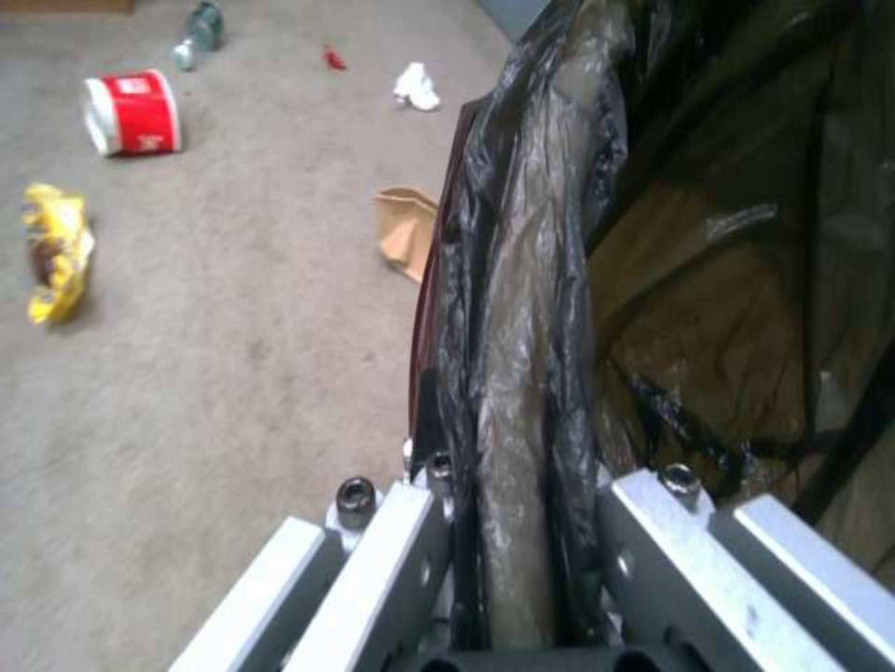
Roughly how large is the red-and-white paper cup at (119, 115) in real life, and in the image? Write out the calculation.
Actual size: about 15.3 cm
Edge pixels: (84, 120), (177, 108)
Size in pixels = sqrt((177 - 84)^2 + (120 - 108)^2) = 94 px
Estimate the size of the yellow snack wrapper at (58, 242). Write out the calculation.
Actual size: about 16.5 cm
Edge pixels: (56, 188), (63, 319)
Size in pixels = sqrt((63 - 56)^2 + (319 - 188)^2) = 131 px
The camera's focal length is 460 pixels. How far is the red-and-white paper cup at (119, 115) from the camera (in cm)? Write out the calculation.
Distance from the camera = focal length * actual size / size in pixels = 460 * 15.3 / 94 = 74.9 cm
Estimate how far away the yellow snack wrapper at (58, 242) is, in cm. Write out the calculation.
Distance from the camera = focal length * actual size / size in pixels = 460 * 16.5 / 131 = 57.9 cm
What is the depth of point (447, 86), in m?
1.004
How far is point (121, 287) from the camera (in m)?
0.567
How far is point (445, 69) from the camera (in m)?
1.052
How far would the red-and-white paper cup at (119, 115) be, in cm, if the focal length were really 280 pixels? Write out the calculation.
Distance from the camera = focal length * actual size / size in pixels = 280 * 15.3 / 94 = 45.6 cm
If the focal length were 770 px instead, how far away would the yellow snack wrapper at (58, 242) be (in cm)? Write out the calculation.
Distance from the camera = focal length * actual size / size in pixels = 770 * 16.5 / 131 = 97.0 cm
